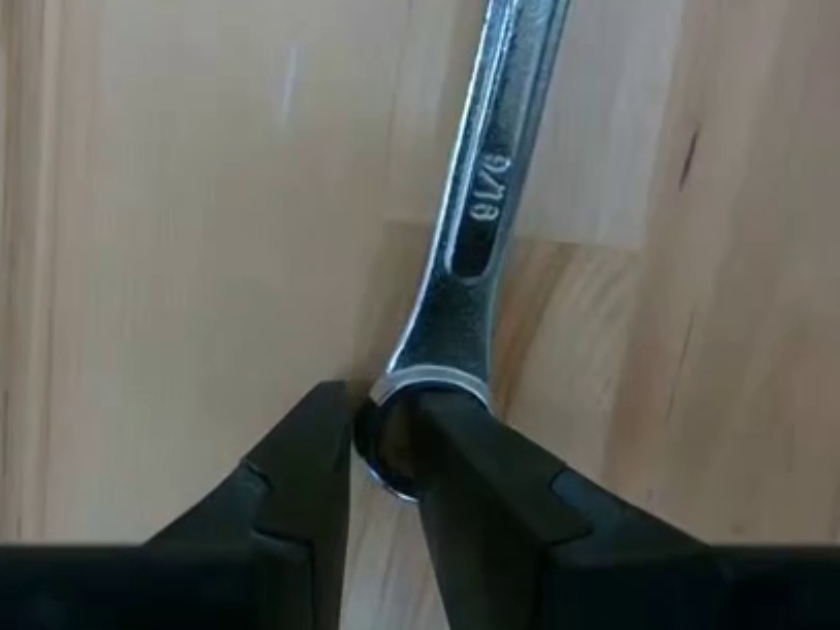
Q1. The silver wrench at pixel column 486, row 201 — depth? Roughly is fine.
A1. around 96 mm

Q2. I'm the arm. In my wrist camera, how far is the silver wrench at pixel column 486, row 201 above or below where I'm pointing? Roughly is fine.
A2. 34 mm up

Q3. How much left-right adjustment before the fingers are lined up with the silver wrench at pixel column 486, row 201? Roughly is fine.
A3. 13 mm to the right

